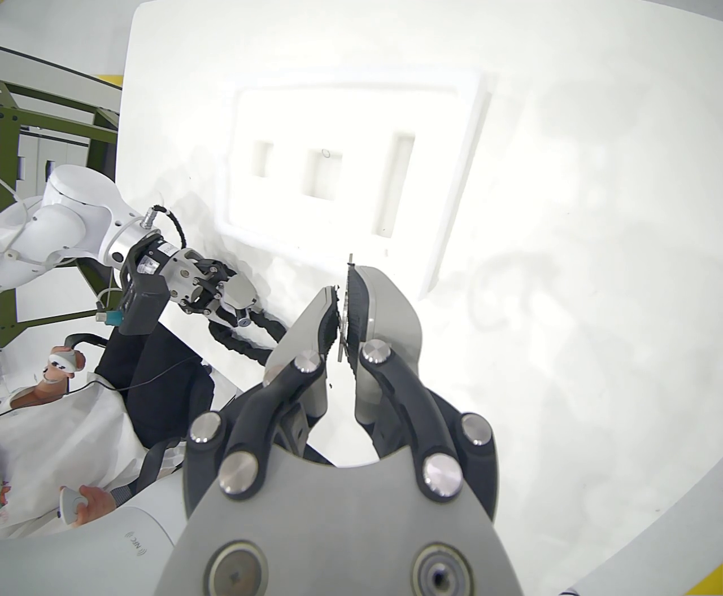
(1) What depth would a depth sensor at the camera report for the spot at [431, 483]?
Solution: 53 millimetres.
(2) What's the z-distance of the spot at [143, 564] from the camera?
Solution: 307 millimetres.
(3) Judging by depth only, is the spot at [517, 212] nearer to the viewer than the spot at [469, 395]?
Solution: Yep.
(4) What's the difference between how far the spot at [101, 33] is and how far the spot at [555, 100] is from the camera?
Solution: 1277 millimetres.
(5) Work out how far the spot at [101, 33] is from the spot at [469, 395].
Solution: 2666 millimetres.
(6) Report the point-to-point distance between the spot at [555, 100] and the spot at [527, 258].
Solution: 137 millimetres.
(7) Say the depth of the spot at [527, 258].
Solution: 244 millimetres.
